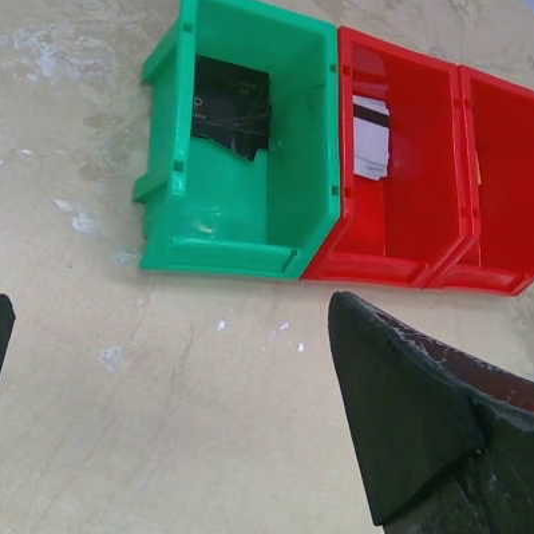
* **lateral move to align with the green bin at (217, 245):** right 0.023 m
* **the black card at (230, 107) distance (gripper tips):** 0.282 m
* **the silver card at (371, 138) left-right offset from the fingertips:** right 0.163 m
* **the silver card at (371, 138) offset from the jaw tips along pointing direction:** 0.274 m
